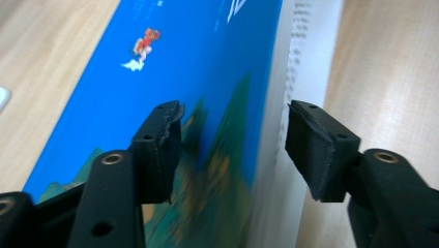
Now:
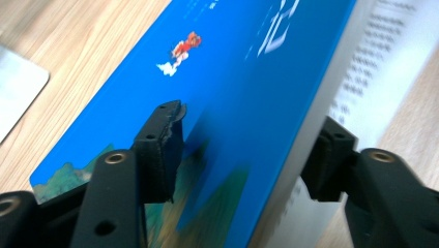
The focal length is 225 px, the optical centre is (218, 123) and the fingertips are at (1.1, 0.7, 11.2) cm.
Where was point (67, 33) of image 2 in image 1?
[28, 49]
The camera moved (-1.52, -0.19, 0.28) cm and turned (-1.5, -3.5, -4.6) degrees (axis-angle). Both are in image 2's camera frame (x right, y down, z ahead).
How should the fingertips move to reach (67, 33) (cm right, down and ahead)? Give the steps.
In image 1: (28, 49)
Lens distortion: small
Corrected for the turn = (28, 49) rotated by (1.5, 3.5, 4.6) degrees = (55, 32)
Shift in x = 55 − 67 = -12 px
Pixels from centre = 55 − 218 = -163 px
Depth = (focal length × move right − pixels from centre × move ahead) / shift = (225 × (-1.52) − (-163) × 0.28) / (-12) = (-342 − (-45.64)) / (-12) = -296.36 / (-12) = 24.7 cm
Right of the camera ≈ -16.7 cm
Down from the camera ≈ -10.0 cm
Offset = (right, down, depth) − fingertips = (-16.7, -10.0, 24.7) − (1.1, 0.7, 11.2) = (-17.8, -10.7, 13.5) cm
Between the fingers? no
